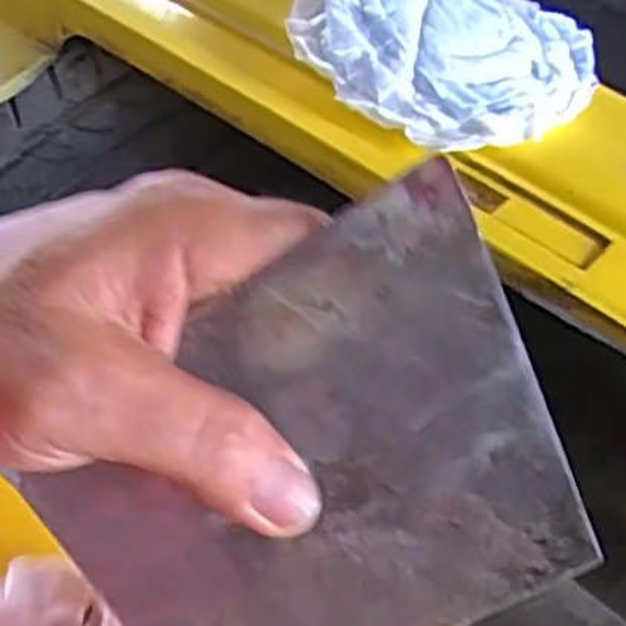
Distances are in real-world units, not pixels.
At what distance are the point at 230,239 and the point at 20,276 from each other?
0.049 metres

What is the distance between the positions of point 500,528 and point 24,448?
109 millimetres

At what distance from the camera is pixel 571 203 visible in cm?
49.8

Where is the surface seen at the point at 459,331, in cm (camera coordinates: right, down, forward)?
(3.3, 0.4, 19.9)

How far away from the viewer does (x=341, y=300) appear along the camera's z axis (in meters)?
0.206

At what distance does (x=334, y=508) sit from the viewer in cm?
21.4

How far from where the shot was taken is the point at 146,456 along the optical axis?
0.195m

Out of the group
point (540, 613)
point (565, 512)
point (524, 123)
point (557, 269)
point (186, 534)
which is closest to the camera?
point (565, 512)

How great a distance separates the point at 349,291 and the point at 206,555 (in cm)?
7.8

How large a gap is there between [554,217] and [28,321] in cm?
36.3

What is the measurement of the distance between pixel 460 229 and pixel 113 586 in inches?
5.16

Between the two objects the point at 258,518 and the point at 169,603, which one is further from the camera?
the point at 169,603

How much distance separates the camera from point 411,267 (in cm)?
20.1

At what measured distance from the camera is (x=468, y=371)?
0.657ft

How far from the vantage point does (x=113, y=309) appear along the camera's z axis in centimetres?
20.5

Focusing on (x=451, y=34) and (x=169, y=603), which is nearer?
(x=169, y=603)

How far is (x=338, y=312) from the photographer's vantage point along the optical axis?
206mm

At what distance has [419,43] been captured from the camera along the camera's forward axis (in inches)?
20.62

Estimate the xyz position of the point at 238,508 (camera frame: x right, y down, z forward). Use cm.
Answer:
(-1.7, 4.5, 20.4)

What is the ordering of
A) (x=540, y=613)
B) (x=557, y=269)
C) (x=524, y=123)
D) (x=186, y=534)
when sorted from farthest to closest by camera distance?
(x=540, y=613) → (x=524, y=123) → (x=557, y=269) → (x=186, y=534)

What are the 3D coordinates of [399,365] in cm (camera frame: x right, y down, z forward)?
(2.0, 1.2, 20.4)

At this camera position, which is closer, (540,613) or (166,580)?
(166,580)
